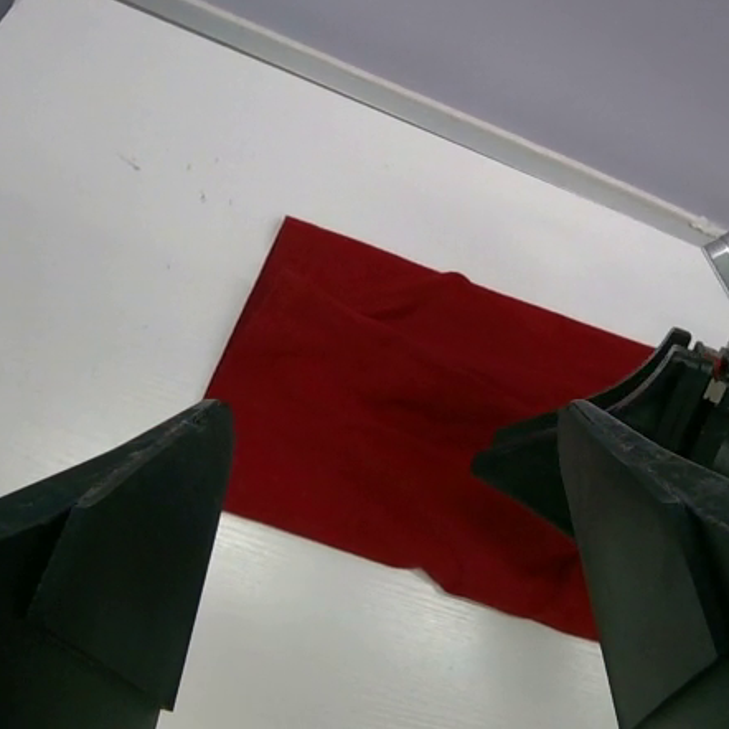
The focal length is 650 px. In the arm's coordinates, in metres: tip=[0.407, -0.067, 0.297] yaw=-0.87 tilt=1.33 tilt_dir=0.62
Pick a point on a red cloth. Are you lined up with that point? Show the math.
Red cloth: pixel (371, 370)
Going straight down, the gripper lands at: (277, 551)
Gap right in the image ≈ 0.054 m
Gap up in the image ≈ 0.121 m
Image right, in the arm's axes = (cos(yaw), sin(yaw)) = (cos(-0.87), sin(-0.87)) = (0.645, -0.764)
Image up, in the arm's axes = (-sin(yaw), cos(yaw)) = (0.764, 0.645)
Move = gap right × image right + gap up × image up = 0.054 × (0.645, -0.764) + 0.121 × (0.764, 0.645) = (0.127, 0.037) m
Target = tip + move = (0.407, -0.067) + (0.127, 0.037) = (0.534, -0.030) m
Length of the move = √(0.127² + 0.037²) = 0.132 m
Lined up (within 0.02 m)? 0.132 ≥ 0.02, so no
